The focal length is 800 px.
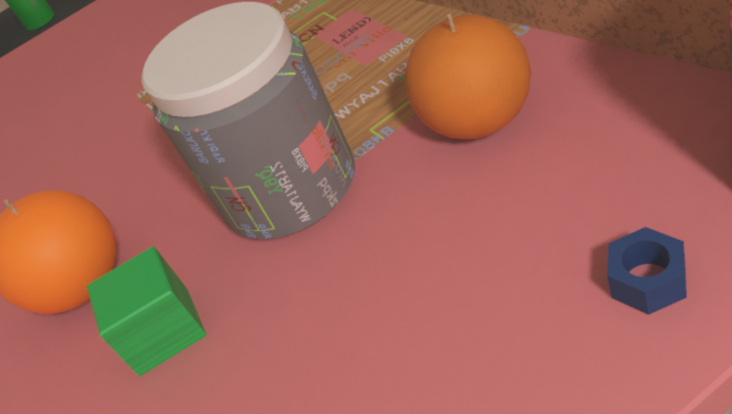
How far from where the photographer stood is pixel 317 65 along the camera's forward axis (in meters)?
0.573

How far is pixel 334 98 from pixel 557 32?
0.153 meters

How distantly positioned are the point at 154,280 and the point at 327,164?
0.365ft

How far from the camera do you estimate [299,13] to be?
633 mm

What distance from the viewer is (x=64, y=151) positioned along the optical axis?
0.605 metres

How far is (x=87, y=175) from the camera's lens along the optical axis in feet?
1.875

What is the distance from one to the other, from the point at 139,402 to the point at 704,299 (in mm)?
279

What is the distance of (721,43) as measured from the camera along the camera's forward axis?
1.395 feet

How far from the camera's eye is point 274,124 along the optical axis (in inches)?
15.91

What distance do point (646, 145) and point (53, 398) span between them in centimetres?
34.6

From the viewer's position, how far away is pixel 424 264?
412 mm

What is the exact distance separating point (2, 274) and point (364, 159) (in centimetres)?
21.4

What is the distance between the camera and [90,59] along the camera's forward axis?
2.285 ft

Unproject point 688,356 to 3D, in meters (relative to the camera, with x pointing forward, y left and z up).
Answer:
(0.331, -0.134, -0.062)

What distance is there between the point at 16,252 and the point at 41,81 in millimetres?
314

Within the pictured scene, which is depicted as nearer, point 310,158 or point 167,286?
point 167,286

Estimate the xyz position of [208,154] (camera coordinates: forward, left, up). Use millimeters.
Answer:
(410, 81, 27)

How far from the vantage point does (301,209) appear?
1.450ft

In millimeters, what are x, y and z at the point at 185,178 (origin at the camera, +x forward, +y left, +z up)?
(531, 120, 19)
